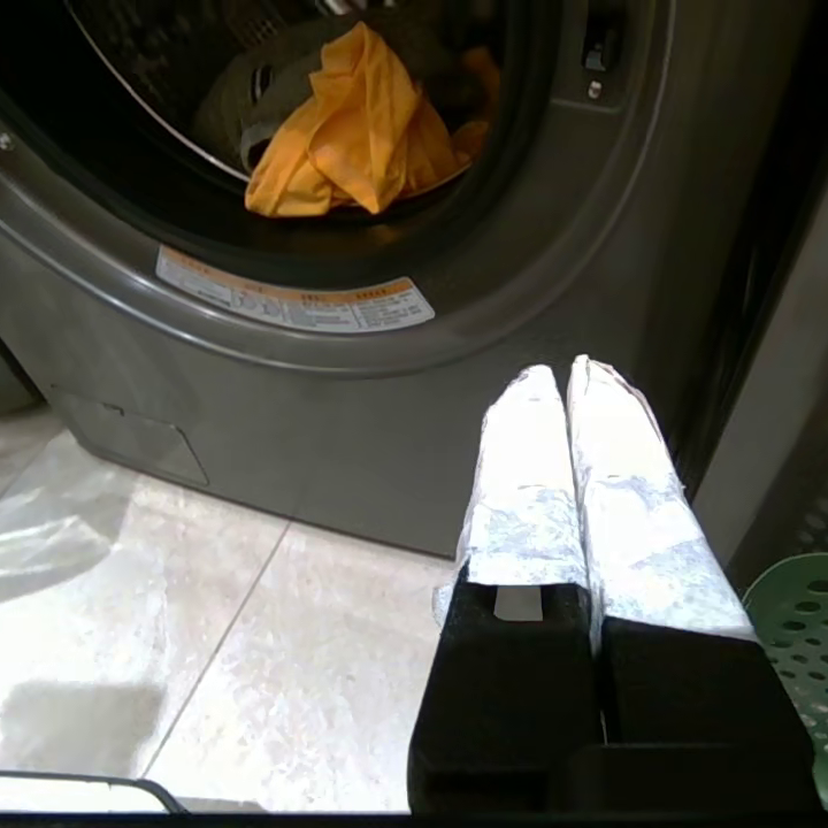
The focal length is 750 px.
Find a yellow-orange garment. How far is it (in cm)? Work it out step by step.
Pixel: (358, 151)
Edges: (295, 110), (432, 188)
Apparent size = sqrt((432 - 295)**2 + (188 - 110)**2) = 158 px
Real size ~ 12.4 cm
Depth = focal length * real size / apparent size = 750 * 12.4 / 158 = 58.9 cm
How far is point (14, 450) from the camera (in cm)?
90.6
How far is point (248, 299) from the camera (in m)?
0.611
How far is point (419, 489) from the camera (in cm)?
72.1
